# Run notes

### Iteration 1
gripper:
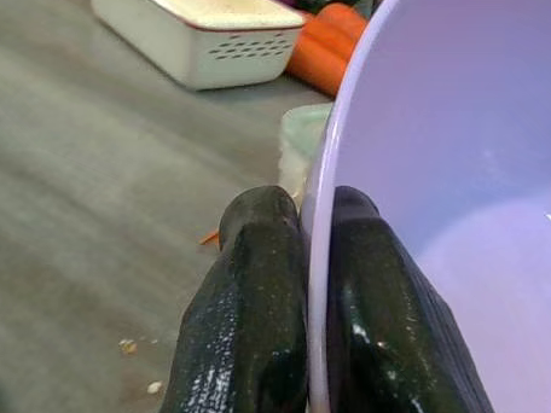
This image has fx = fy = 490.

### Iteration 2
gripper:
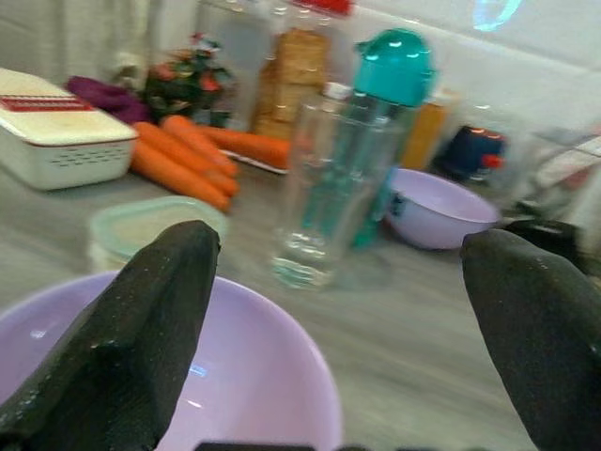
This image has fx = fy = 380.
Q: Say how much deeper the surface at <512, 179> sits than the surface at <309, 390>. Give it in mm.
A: approx. 368 mm
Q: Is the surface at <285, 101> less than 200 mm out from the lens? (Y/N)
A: N
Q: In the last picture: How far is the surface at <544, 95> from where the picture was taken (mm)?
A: approx. 535 mm
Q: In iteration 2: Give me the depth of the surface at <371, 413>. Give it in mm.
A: approx. 224 mm
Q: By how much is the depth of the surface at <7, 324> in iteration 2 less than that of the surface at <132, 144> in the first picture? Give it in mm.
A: 157 mm
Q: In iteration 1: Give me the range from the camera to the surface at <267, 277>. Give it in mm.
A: approx. 64 mm
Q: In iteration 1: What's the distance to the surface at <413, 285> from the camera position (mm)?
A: approx. 62 mm
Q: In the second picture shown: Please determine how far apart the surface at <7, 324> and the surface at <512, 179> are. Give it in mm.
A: approx. 571 mm
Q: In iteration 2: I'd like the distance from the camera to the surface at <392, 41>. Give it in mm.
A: approx. 324 mm
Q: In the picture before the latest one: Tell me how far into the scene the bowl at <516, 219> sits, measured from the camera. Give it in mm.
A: approx. 139 mm
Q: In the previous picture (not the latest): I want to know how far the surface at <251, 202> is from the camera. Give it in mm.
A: approx. 81 mm
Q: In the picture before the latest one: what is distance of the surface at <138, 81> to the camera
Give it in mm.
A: approx. 378 mm
